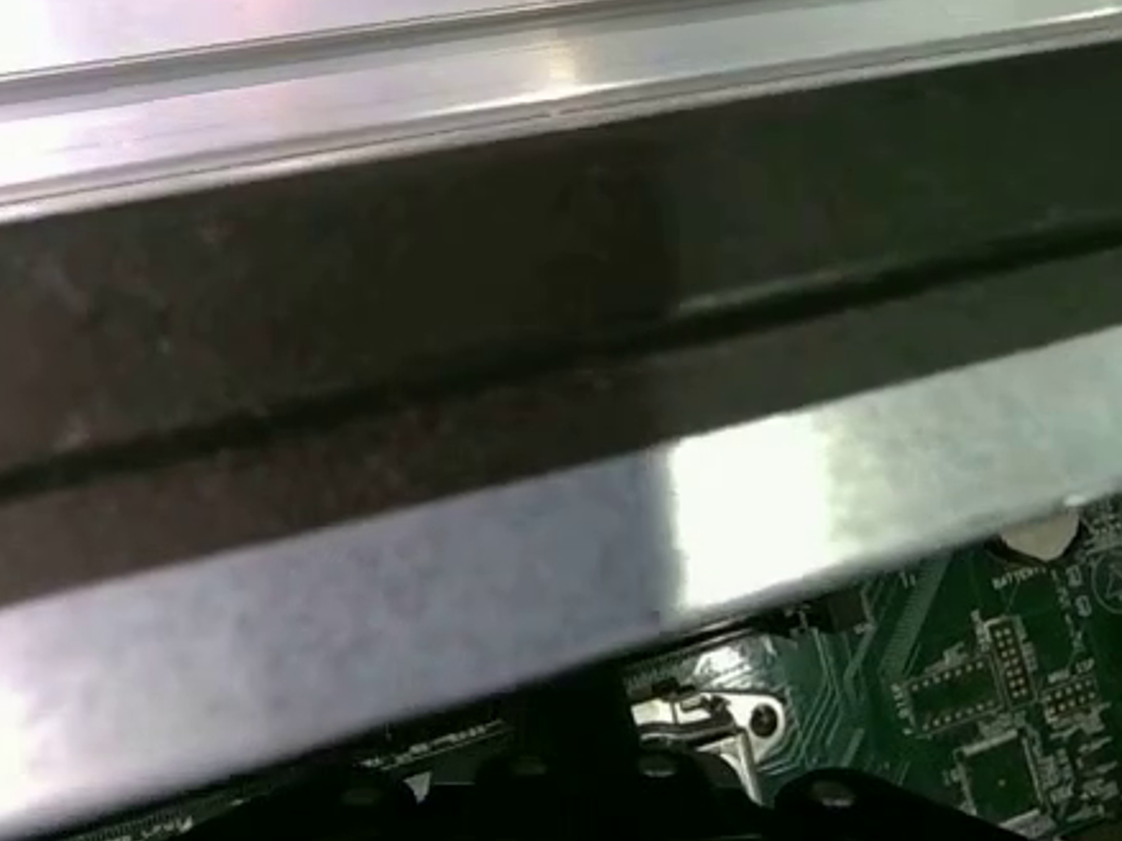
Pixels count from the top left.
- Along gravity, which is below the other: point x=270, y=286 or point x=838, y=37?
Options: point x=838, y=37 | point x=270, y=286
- point x=838, y=37
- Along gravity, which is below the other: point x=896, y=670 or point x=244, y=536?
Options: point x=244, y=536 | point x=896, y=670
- point x=896, y=670
